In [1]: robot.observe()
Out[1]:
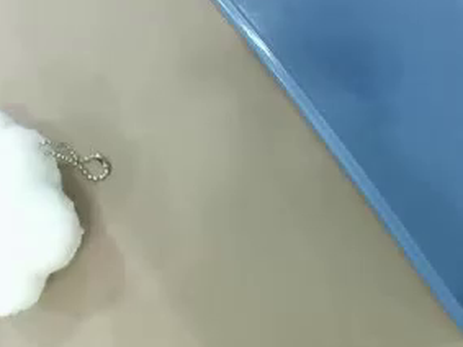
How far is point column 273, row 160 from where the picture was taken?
25.3 cm
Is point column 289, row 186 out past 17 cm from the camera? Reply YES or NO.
YES
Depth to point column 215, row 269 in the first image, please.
24.7 cm
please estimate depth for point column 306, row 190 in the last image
24.6 cm
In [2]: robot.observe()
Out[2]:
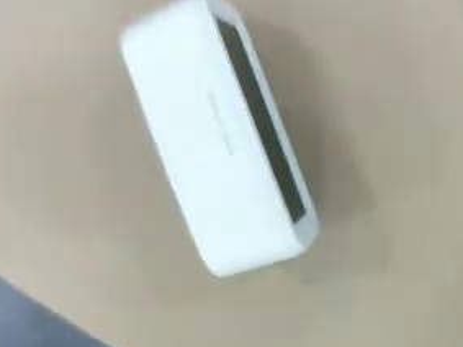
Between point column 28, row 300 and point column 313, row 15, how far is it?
137.8 cm
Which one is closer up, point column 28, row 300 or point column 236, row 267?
Point column 236, row 267
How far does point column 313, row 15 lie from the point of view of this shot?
32.1 cm
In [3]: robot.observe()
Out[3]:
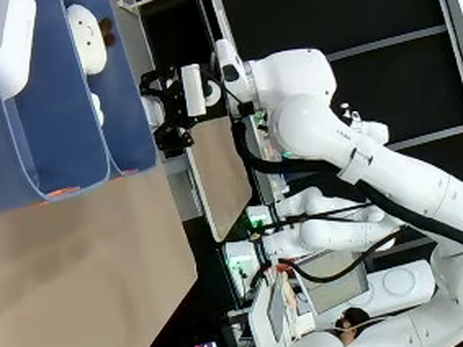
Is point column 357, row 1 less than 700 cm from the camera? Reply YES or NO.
YES
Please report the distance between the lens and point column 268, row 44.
376.0 cm
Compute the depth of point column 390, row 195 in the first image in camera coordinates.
22.9 cm
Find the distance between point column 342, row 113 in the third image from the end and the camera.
24.4 cm
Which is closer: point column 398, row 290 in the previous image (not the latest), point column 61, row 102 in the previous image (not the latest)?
Point column 398, row 290 in the previous image (not the latest)
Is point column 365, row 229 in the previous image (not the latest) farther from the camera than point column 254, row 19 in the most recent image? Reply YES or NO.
NO
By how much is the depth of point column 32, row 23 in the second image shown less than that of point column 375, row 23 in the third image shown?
325.9 cm
